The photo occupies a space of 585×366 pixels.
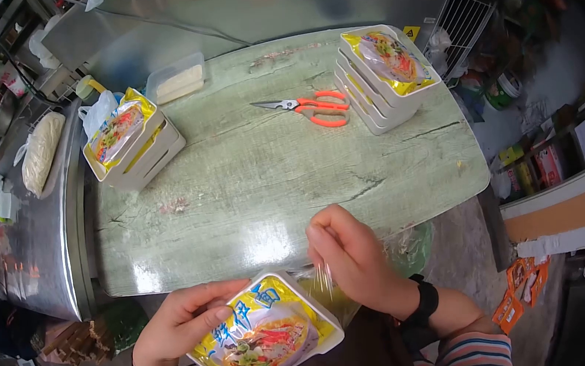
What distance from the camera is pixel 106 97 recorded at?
1.148 ft

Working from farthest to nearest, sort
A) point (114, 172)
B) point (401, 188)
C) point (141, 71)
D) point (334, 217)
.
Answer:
point (141, 71) → point (401, 188) → point (114, 172) → point (334, 217)

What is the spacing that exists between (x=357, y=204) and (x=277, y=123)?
221 mm

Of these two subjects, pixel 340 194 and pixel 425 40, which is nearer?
pixel 340 194

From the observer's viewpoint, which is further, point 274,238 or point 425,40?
point 425,40

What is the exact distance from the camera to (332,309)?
24.9 centimetres

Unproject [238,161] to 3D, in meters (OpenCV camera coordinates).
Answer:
(-0.104, -0.042, 0.429)

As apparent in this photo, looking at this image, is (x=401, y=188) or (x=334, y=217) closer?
(x=334, y=217)

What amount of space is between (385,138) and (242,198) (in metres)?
0.31

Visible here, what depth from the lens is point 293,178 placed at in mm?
415

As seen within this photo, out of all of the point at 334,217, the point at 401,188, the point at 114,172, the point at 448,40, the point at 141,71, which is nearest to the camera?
the point at 334,217

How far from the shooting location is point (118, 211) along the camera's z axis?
1.355 ft

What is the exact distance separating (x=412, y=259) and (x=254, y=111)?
67.7cm

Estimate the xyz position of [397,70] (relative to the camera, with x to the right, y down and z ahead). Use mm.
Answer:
(171, -179, 304)

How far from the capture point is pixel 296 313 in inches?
7.88

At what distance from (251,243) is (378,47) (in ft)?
1.33

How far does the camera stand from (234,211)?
40.3cm

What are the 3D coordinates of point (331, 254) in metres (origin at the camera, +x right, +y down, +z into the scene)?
(0.038, 0.070, 0.214)

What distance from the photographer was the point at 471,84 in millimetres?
1315

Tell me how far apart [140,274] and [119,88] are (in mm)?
491

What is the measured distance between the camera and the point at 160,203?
1.360 ft

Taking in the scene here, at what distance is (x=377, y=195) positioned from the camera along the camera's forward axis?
1.312 ft

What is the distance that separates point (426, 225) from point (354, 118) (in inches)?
18.61
